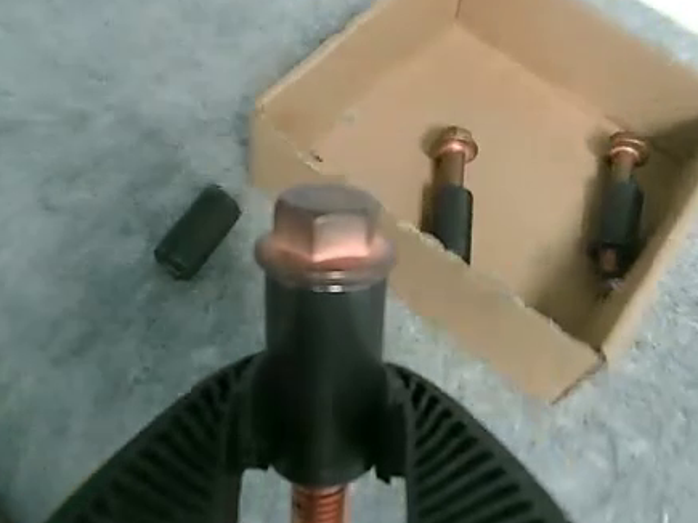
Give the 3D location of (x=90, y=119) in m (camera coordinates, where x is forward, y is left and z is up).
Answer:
(0.309, 0.110, 0.061)

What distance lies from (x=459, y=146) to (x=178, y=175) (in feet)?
0.390

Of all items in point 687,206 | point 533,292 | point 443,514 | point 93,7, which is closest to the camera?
point 443,514

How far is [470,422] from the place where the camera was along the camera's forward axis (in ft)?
0.354

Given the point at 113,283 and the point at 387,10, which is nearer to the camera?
the point at 113,283

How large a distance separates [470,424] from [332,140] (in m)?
0.227

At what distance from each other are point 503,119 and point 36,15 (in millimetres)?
223

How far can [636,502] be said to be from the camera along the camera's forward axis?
0.258 meters

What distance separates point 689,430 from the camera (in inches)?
10.81

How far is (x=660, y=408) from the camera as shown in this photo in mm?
278

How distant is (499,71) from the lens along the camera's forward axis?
35.6 cm

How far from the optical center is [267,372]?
0.114m

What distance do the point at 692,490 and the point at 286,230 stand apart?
0.749ft

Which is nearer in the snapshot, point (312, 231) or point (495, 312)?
point (312, 231)

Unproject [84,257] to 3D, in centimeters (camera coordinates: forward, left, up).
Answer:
(27.7, 10.0, 0.2)

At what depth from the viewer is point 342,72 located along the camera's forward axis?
0.985 feet

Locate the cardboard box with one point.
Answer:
[506,320]

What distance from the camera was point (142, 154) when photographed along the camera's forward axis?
0.996 ft
